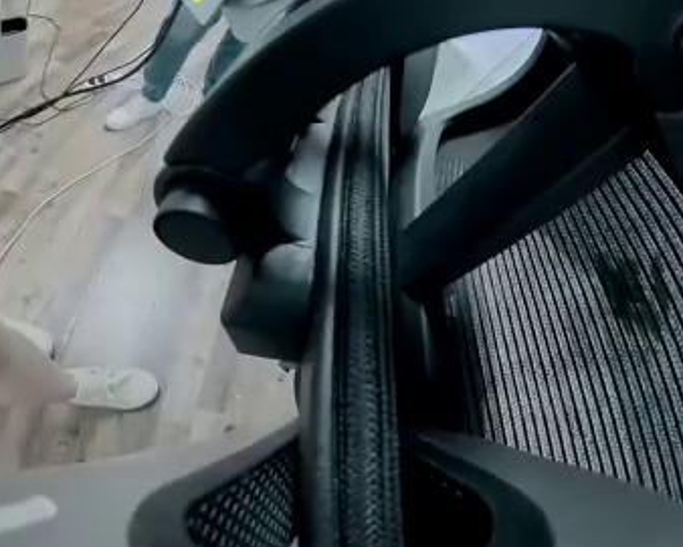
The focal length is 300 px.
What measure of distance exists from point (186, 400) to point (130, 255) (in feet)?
1.740

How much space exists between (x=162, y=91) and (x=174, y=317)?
3.199ft

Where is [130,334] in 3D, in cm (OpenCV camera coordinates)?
(-66.8, 18.9, 85.1)

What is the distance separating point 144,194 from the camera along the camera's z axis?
1.057m

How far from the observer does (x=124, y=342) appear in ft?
2.730

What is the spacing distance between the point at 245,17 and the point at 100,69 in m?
1.764

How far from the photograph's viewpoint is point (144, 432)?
2.476 ft

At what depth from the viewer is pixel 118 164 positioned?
3.405ft

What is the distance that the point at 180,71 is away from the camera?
4.624ft

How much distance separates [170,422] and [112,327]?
0.347m

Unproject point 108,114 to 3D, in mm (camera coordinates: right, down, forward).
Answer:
(-1042, -711, 1088)

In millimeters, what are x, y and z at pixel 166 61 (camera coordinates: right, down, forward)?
(-698, -842, 983)

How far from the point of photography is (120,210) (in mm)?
982

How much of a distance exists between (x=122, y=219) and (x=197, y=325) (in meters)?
0.487

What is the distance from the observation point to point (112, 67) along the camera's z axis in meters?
1.188

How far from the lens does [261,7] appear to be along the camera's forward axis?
144 mm

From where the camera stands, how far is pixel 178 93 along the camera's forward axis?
1.338 metres
